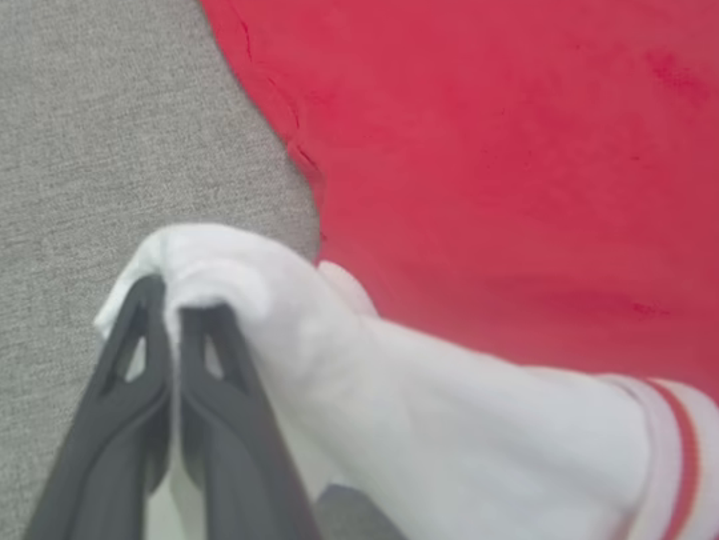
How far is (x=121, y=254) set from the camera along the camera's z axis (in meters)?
0.183

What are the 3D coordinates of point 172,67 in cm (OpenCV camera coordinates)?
(-6.6, -7.3, 22.5)

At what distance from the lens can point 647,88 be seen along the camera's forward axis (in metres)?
0.237

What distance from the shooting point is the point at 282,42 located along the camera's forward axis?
236 millimetres

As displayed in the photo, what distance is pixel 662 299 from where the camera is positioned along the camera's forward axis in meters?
0.190

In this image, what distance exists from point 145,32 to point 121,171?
70mm

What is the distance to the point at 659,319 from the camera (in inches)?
7.38

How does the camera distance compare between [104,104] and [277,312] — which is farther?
[104,104]

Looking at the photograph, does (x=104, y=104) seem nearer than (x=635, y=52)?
Yes

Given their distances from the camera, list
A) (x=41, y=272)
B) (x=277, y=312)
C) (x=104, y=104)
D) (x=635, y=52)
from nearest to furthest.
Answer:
(x=277, y=312) < (x=41, y=272) < (x=104, y=104) < (x=635, y=52)

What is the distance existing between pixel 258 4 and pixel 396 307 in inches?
5.53

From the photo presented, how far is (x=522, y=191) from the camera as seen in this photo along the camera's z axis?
0.208 m

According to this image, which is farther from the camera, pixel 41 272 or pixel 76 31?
pixel 76 31

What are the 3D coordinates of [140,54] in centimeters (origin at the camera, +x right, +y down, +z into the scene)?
(-7.9, -8.0, 22.8)

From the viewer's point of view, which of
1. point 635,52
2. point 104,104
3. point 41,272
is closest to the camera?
point 41,272

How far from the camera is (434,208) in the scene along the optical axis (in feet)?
0.649

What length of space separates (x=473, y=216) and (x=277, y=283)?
0.112 metres

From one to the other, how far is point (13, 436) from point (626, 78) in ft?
0.726

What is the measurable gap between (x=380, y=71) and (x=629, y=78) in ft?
0.266

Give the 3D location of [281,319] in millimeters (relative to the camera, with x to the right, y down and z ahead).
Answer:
(-11, 7, 96)

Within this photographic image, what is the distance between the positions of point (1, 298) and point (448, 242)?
127 millimetres

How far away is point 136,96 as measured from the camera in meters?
0.216

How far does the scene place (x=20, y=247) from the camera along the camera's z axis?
0.179 m
